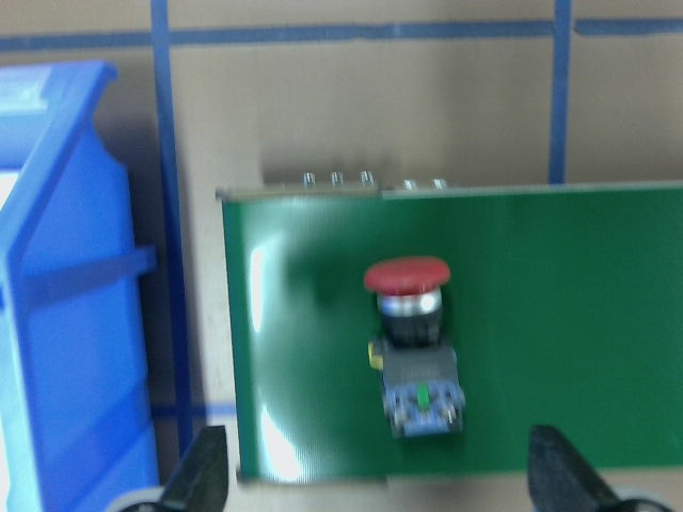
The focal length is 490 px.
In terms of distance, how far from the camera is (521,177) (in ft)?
1.006

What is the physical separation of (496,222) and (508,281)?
3.0 cm

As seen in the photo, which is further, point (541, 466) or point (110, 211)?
point (110, 211)

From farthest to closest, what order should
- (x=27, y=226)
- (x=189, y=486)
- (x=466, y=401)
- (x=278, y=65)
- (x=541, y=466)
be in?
(x=278, y=65) > (x=466, y=401) > (x=27, y=226) > (x=541, y=466) > (x=189, y=486)

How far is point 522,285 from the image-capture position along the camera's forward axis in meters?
0.247

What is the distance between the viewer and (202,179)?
1.015 ft

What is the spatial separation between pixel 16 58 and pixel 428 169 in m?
0.261

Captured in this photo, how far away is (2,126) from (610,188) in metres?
0.301

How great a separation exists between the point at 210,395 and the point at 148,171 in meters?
0.150

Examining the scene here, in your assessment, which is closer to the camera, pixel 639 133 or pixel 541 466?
pixel 541 466

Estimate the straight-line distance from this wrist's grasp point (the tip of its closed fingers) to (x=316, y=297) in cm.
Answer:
9.9

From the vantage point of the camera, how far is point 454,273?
0.247 meters

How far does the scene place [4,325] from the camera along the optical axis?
0.181 m

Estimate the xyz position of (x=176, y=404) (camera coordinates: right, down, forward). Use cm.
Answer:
(-11.2, 9.8, 33.0)

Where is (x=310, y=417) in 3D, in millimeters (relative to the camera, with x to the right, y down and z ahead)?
(-18, 83, 257)

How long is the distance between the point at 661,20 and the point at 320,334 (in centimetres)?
27.3

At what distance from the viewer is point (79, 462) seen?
23.5 cm

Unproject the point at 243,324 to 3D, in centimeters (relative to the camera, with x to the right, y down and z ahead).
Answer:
(-5.1, 3.4, 25.0)

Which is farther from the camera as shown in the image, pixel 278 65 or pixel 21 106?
pixel 278 65

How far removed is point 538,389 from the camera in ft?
0.835

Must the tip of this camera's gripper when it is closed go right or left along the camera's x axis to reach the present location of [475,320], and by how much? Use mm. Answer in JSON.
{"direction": "right", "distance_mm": 54}

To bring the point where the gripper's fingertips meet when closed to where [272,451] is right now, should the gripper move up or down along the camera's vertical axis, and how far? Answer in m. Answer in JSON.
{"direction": "down", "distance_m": 0.044}

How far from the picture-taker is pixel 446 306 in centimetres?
24.9

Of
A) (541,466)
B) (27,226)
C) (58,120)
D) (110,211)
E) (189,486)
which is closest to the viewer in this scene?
(189,486)

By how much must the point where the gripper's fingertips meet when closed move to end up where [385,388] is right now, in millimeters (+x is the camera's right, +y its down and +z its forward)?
(8, 7, 84)

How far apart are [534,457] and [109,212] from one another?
9.53 inches

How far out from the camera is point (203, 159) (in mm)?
308
